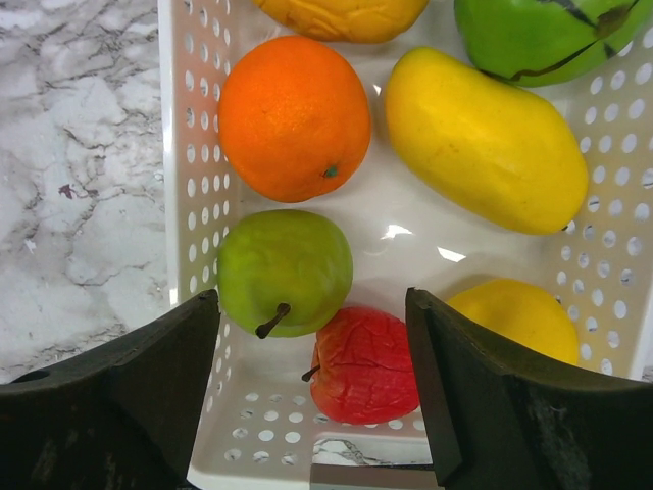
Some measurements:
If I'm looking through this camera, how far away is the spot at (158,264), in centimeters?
Approximately 25.9 cm.
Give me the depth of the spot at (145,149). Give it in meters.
Approximately 0.243 m.
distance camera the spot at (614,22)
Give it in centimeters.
Approximately 15.0 cm.
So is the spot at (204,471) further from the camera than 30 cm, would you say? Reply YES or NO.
NO.
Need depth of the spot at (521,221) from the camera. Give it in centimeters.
Approximately 19.9 cm.
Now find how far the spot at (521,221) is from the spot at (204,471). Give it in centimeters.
Approximately 20.0 cm.
